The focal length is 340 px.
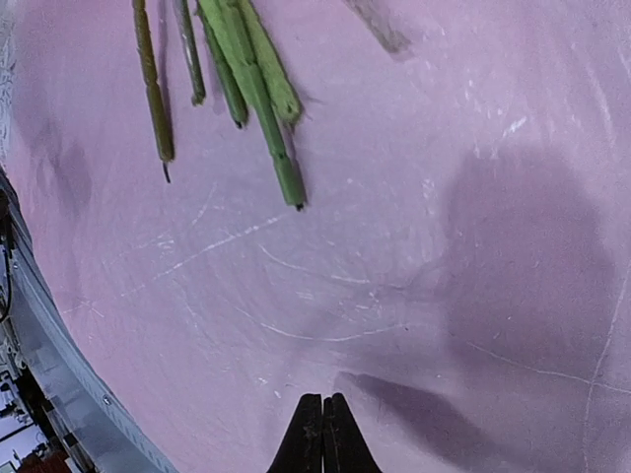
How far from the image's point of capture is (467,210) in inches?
3.01

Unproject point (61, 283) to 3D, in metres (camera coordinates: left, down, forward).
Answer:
(0.218, 0.042, 0.228)

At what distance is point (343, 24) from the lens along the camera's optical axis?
79 mm

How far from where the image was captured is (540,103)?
62mm

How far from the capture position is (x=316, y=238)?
0.10m

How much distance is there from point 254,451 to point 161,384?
0.07 meters

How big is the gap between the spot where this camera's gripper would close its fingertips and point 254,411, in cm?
5.6

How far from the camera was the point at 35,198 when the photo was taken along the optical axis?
23.1cm

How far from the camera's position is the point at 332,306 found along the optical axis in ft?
0.33

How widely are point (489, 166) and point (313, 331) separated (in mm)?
73

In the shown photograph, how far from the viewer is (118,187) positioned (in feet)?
0.48

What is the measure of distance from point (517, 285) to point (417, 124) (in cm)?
4.8

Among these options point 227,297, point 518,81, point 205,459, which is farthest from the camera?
point 205,459

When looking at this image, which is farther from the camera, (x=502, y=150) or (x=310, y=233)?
(x=310, y=233)

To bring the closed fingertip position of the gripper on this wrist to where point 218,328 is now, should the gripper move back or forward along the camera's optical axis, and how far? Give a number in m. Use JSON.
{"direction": "forward", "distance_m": 0.037}

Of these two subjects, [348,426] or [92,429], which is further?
[92,429]

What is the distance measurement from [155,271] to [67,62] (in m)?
0.16

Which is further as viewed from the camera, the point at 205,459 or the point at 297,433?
the point at 205,459

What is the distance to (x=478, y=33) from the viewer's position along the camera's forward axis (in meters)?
0.06

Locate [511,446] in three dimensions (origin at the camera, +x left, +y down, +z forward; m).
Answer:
(-0.063, 0.069, 0.081)

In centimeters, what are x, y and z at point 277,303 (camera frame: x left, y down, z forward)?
(1.3, 2.3, 11.1)

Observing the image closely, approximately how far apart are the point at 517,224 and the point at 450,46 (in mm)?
46

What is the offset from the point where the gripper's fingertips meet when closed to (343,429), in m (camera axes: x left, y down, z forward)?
(-0.005, -0.006, -0.023)

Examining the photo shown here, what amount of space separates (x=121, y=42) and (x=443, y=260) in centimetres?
16.6

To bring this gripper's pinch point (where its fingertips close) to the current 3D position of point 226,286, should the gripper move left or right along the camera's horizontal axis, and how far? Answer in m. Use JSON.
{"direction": "left", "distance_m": 0.035}

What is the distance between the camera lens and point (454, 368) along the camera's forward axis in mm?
87

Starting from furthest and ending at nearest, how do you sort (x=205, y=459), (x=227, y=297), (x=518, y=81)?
1. (x=205, y=459)
2. (x=227, y=297)
3. (x=518, y=81)
